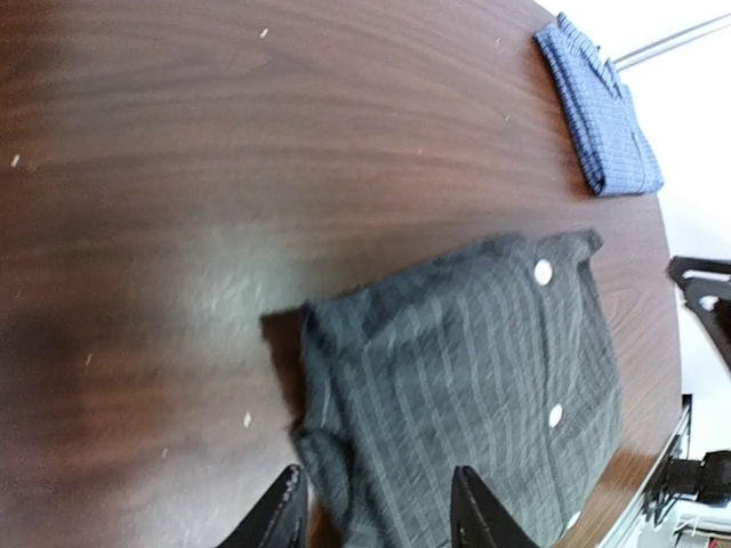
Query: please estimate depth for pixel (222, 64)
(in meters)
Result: I'd estimate 0.163 meters.
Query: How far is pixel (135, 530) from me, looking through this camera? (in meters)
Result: About 0.116 meters.
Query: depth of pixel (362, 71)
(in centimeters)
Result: Approximately 21.2 centimeters.
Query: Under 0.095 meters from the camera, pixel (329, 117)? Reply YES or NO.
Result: NO
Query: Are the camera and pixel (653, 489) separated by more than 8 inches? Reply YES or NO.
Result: YES
